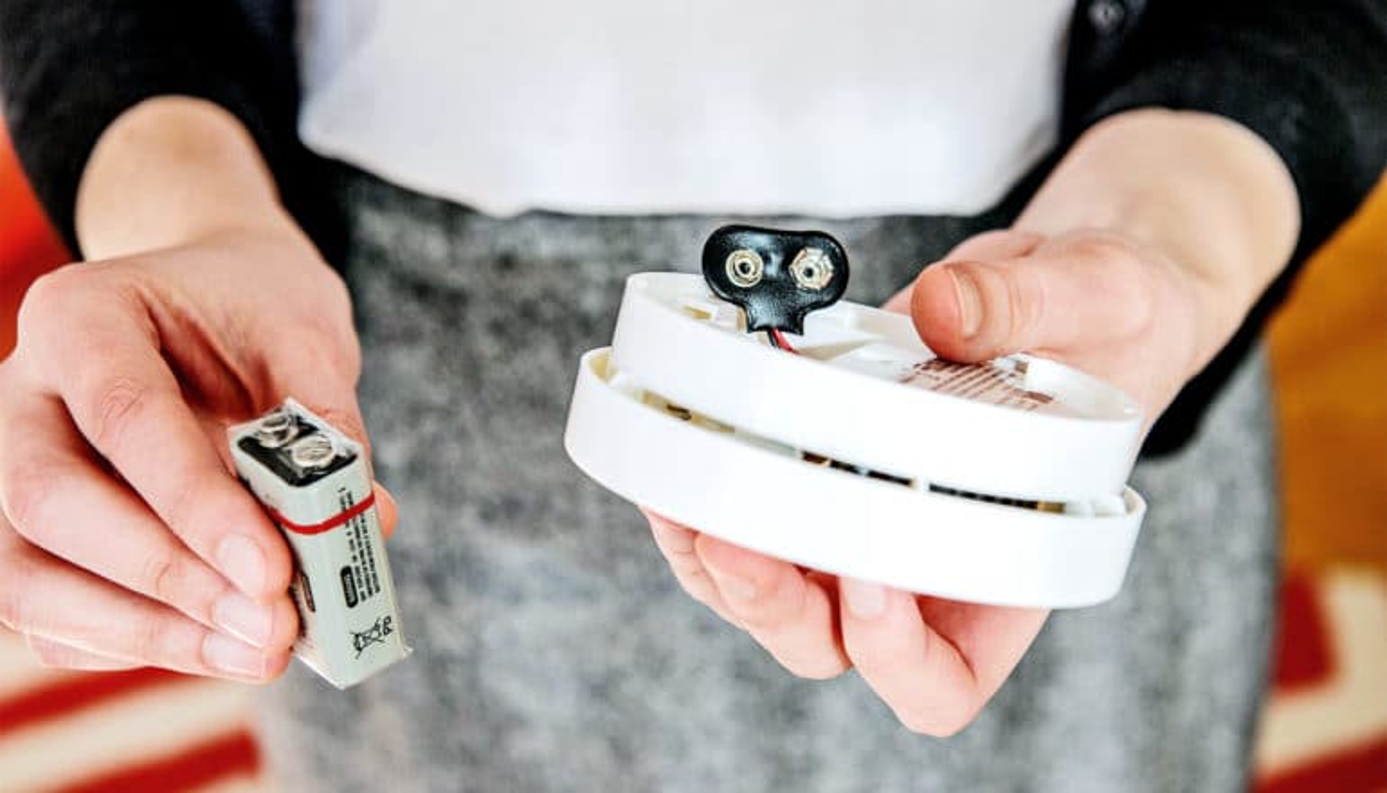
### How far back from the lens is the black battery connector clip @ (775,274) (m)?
0.377m

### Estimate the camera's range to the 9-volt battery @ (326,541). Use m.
0.352m

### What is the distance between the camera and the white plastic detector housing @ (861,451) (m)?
0.345m

